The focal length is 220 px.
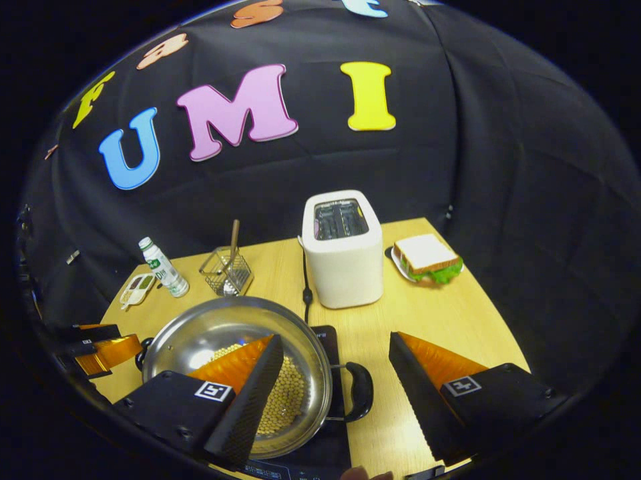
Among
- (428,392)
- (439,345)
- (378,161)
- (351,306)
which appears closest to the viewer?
(428,392)

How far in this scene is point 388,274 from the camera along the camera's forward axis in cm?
44.6

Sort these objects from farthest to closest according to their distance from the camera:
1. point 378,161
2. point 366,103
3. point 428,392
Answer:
point 378,161 > point 366,103 > point 428,392

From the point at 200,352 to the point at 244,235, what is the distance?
1.887ft

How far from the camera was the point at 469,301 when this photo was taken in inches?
12.85

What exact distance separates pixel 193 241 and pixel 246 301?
0.641 metres

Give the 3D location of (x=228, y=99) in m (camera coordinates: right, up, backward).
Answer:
(-0.304, 0.512, -0.498)

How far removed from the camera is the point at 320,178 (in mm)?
693

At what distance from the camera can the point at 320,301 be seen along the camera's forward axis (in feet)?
1.307

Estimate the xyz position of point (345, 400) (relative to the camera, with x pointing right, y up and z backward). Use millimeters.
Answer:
(29, -236, -204)

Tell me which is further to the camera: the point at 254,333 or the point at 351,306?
the point at 351,306

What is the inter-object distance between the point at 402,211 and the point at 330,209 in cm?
48.7

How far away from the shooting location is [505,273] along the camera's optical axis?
1.991ft

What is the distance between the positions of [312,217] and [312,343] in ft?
0.851

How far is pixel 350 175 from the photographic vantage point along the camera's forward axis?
27.48 inches

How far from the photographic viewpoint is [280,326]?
0.837 feet

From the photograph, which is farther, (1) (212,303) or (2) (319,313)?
(2) (319,313)

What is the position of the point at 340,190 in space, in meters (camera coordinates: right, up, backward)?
(0.066, 0.194, -0.722)

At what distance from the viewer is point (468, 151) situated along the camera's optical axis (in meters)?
0.623

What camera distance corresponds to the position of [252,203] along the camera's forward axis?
2.348 feet

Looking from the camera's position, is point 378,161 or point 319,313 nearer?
point 319,313

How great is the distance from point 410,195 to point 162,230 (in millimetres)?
1002

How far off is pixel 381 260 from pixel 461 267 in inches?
7.30
